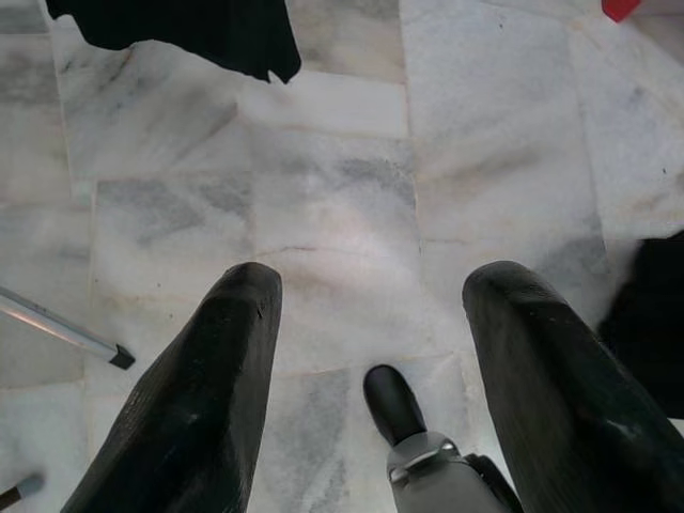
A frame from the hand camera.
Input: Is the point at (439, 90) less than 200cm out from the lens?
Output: yes
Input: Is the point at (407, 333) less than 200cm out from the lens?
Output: yes
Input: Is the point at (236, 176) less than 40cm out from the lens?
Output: no
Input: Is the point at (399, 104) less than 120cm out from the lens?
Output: yes
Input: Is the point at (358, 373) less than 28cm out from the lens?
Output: no
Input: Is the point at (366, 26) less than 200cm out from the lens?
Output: yes
